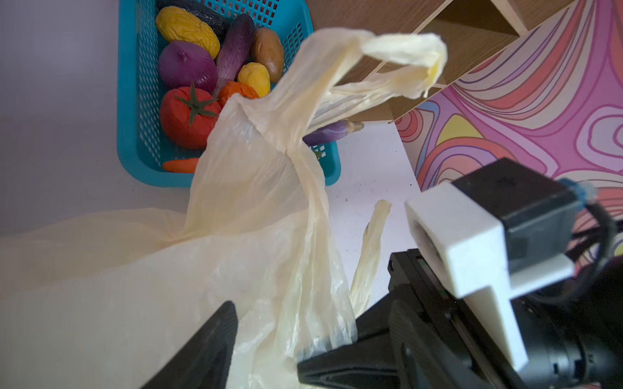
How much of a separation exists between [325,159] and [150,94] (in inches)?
9.55

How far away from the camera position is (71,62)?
272mm

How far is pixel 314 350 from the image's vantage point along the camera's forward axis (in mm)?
125

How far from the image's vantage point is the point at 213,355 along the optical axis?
0.077 meters

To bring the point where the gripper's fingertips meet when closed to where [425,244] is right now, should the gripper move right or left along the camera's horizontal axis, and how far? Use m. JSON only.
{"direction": "right", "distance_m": 0.046}

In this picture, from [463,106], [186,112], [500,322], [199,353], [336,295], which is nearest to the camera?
[199,353]

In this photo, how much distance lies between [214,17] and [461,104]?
24.65 inches

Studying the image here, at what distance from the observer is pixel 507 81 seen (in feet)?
1.717

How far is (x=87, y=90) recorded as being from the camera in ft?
0.896

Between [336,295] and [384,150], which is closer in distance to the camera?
[336,295]

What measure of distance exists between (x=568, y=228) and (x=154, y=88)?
1.265 feet

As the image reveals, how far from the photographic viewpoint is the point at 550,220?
0.066 metres

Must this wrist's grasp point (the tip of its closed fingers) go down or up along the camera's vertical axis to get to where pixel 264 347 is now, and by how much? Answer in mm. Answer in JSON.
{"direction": "down", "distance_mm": 36}

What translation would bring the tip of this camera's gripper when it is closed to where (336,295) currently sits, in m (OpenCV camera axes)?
(0.014, 0.005, 0.029)

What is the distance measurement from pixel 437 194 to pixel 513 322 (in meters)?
0.061

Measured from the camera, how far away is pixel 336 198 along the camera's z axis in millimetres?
464

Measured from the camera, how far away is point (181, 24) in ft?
1.027

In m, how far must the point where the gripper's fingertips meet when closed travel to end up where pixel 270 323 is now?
0.050

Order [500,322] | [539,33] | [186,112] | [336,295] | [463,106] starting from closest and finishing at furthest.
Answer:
1. [500,322]
2. [336,295]
3. [186,112]
4. [539,33]
5. [463,106]

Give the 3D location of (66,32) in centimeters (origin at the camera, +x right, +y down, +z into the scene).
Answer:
(-31.6, -18.8, 27.7)

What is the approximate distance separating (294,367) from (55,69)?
404mm

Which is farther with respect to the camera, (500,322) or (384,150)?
(384,150)

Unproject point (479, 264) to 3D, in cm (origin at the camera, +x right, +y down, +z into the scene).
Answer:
(5.6, 2.3, 7.3)

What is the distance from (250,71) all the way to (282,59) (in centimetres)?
8.2

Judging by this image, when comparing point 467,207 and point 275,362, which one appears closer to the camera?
point 467,207

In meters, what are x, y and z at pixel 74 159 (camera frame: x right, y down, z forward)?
(-0.275, -0.034, 0.250)

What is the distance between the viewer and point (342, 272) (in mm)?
126
